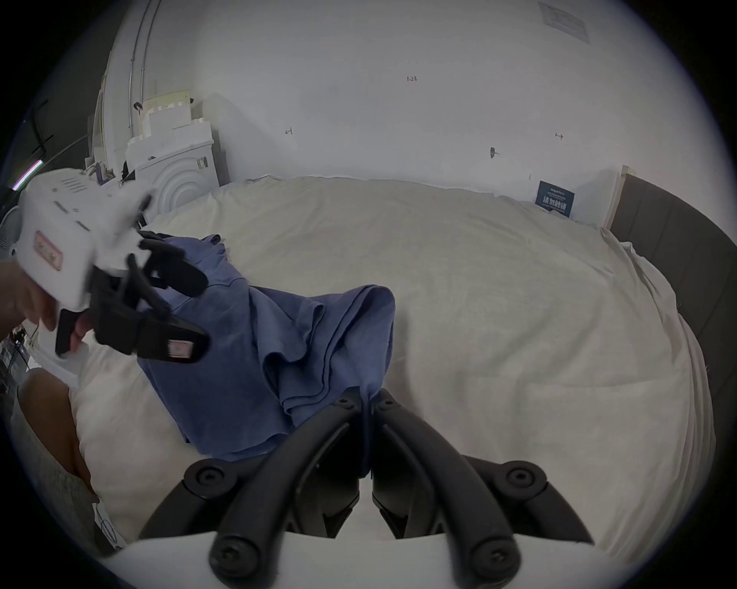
Operator: Report the depth value at the surface at [247, 180]. In millimetres, please. Return JSON.
Robot: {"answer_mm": 954}
Operator: Give the depth of the surface at [527, 217] relative to the camera. In millimetres, please. Return JSON.
Robot: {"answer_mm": 476}
Operator: What's the distance from my viewpoint to the surface at [432, 178], in millimetres? Return JSON.
Robot: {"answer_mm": 807}
Operator: How far back from the lens is the surface at [396, 290], in millimetres? Return JSON.
Robot: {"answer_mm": 253}
Operator: Depth ordering question: the surface at [236, 413] in front of the surface at [478, 258] relative to the camera? Return JSON.
Robot: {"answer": true}
Operator: What's the depth of the surface at [241, 396] in this frame, in millimetres? Return JSON.
Robot: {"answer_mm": 140}
